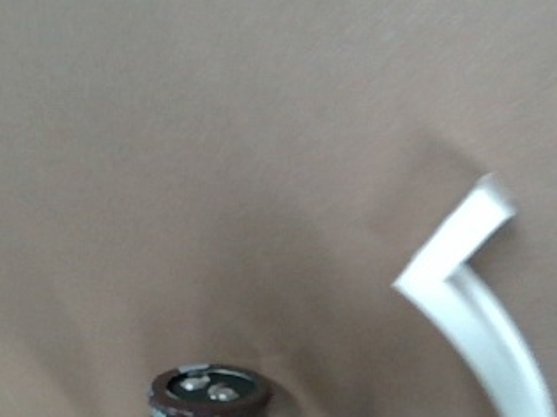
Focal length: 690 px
how far behind the white curved strip at (506, 377), depth-wise, is the spot at pixel (87, 389)? In metres, please. -> 0.050 metres
Give an estimate of the distance between the white curved strip at (506, 377) and the spot at pixel (244, 66). In metres, please. -> 0.092 metres
how far away is the spot at pixel (510, 320) from the camera in this shot
In metres, please. -> 0.155 metres
